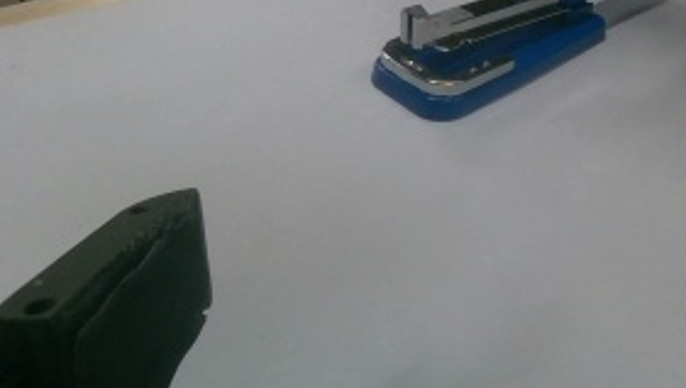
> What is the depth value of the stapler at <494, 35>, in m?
Roughly 0.245 m.
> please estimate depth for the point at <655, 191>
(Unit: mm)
Maybe 193 mm.
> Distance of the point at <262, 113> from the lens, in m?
About 0.248 m from the camera.
